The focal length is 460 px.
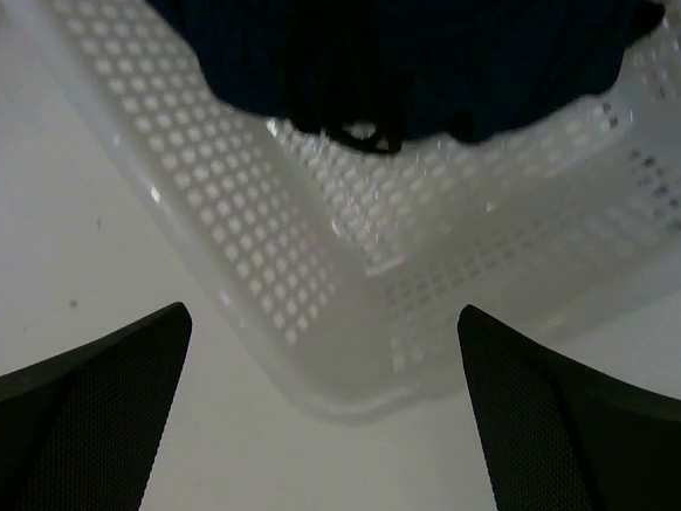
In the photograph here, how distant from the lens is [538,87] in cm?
19.8

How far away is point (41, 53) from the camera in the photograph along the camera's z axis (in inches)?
7.83

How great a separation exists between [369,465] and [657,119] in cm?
29.8

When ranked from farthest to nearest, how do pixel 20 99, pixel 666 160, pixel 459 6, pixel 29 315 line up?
pixel 29 315 → pixel 20 99 → pixel 666 160 → pixel 459 6

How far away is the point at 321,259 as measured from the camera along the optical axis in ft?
0.906

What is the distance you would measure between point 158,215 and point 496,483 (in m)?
0.171

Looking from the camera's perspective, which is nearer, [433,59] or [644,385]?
[433,59]

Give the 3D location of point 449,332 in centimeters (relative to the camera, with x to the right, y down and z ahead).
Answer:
(5.5, 3.9, 22.8)

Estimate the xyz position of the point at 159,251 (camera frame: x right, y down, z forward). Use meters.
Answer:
(-0.130, -0.002, 0.330)

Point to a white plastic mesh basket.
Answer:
[249,241]

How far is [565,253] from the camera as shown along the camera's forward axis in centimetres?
21.9

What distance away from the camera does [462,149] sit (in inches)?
10.86

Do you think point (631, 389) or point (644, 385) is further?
point (644, 385)

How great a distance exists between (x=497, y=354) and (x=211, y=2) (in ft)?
0.667

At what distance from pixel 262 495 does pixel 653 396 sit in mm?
369

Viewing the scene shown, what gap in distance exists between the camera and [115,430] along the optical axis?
0.329 ft

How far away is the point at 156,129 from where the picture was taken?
0.215 meters

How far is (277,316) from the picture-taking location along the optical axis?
0.228m
